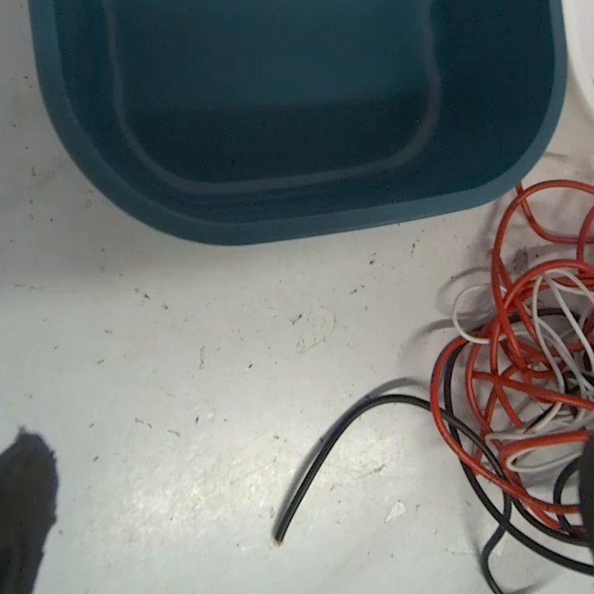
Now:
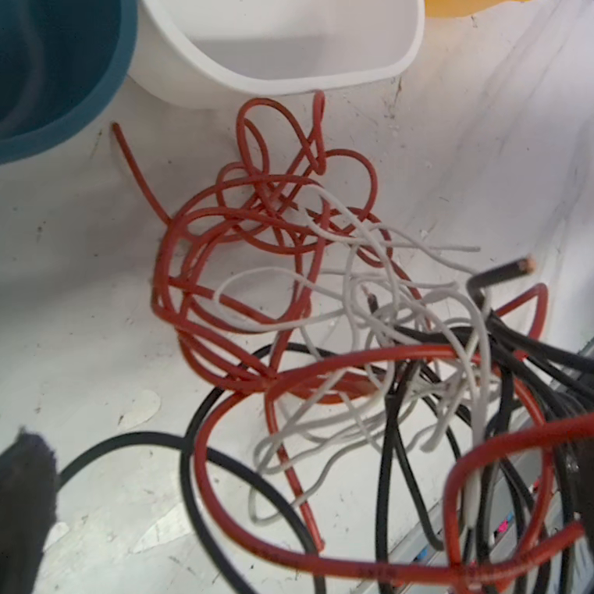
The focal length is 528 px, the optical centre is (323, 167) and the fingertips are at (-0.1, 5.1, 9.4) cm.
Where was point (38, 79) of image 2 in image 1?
[434, 117]
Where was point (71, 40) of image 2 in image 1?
[475, 89]
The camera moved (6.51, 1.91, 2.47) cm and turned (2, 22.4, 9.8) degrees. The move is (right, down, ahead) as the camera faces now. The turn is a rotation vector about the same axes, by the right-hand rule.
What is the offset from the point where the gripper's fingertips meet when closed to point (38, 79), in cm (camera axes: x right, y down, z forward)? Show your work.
In image 1: (434, 117)
Lens distortion: small
Corrected for the turn = (434, 117) rotated by (-2, -22.4, -9.8) degrees = (217, 135)
Disparity in x = 217 − 38 = 179 px
Pixels from centre = 217 − 323 = -106 px
Depth = (focal length × move right − pixels from centre × move ahead) / disparity = (528 × 6.51 − (-106) × 2.47) / 179 = (3437.28 − (-261.82)) / 179 = 3699.1 / 179 = 20.7 cm
Right of the camera ≈ -11.2 cm
Down from the camera ≈ -3.2 cm
Offset = (right, down, depth) − fingertips = (-11.2, -3.2, 20.7) − (-0.1, 5.1, 9.4) = (-11.1, -8.3, 11.3) cm
Between the fingers? no
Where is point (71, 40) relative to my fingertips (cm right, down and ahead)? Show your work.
In image 1: (475, 89)
Lens distortion: small
Corrected for the turn = (475, 89) rotated by (-2, -22.4, -9.8) degrees = (252, 103)
Disparity in x = 252 − 71 = 181 px
Pixels from centre = 252 − 323 = -71 px
Depth = (focal length × move right − pixels from centre × move ahead) / disparity = (528 × 6.51 − (-71) × 2.47) / 181 = (3437.28 − (-175.37)) / 181 = 3612.65 / 181 = 20.0 cm
Right of the camera ≈ -9.5 cm
Down from the camera ≈ -4.5 cm
Offset = (right, down, depth) − fingertips = (-9.5, -4.5, 20.0) − (-0.1, 5.1, 9.4) = (-9.4, -9.6, 10.6) cm
Between the fingers? no
